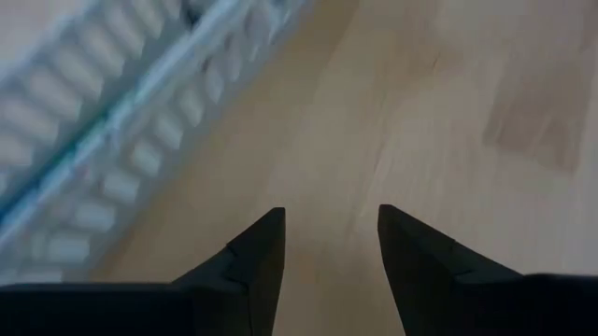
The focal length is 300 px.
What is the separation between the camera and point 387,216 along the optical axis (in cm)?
9.6

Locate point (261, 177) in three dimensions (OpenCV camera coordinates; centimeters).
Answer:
(-1.9, 0.3, 14.3)

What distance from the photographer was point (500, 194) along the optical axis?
0.138 meters

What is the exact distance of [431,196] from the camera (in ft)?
0.454

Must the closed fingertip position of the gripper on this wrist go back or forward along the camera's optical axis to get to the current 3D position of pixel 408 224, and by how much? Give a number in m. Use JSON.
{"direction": "back", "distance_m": 0.021}

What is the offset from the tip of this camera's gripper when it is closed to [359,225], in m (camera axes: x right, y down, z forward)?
(0.016, 0.005, 0.025)

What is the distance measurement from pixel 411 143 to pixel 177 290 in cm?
13.4

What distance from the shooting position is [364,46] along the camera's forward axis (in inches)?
6.57

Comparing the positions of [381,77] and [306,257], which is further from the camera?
[381,77]

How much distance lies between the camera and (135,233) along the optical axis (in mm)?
135

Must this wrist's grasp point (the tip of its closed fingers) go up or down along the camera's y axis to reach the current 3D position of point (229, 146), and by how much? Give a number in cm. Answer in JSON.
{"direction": "up", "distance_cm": 3.1}

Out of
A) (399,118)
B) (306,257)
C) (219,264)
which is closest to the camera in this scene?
(219,264)

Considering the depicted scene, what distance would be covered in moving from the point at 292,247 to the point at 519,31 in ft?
0.570

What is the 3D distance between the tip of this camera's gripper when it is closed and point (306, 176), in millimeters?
37

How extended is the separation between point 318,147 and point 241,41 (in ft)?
0.195

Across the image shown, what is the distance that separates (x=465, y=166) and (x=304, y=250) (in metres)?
0.086

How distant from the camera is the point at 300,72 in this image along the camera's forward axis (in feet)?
0.530

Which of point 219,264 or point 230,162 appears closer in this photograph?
point 219,264

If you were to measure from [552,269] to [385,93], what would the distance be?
0.108 meters

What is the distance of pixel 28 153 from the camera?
0.455 feet

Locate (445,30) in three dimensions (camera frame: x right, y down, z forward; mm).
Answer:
(81, -79, 170)

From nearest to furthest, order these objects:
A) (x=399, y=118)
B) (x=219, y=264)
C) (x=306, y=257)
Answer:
(x=219, y=264) → (x=306, y=257) → (x=399, y=118)

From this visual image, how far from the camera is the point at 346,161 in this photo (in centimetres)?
14.5

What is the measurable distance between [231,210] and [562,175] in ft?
0.512

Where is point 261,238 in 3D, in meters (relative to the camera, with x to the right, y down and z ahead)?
(-0.011, 0.018, 0.079)

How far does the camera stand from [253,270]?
0.063 metres
